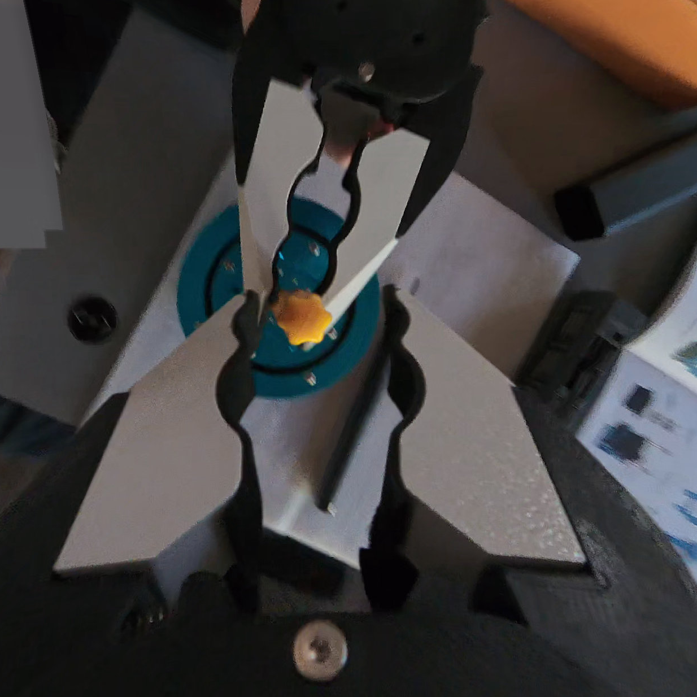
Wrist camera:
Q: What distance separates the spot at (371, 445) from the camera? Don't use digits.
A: Three hundred seventy millimetres.
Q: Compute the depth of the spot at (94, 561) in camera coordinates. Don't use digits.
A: Sixty-two millimetres.
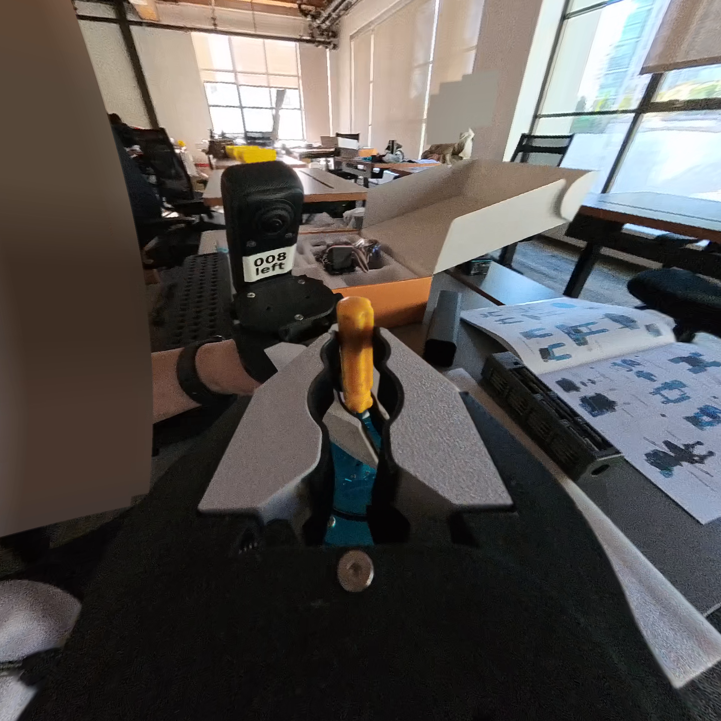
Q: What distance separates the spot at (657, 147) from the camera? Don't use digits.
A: Two thousand six hundred ninety-seven millimetres.
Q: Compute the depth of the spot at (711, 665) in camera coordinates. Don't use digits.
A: One hundred ninety-one millimetres.
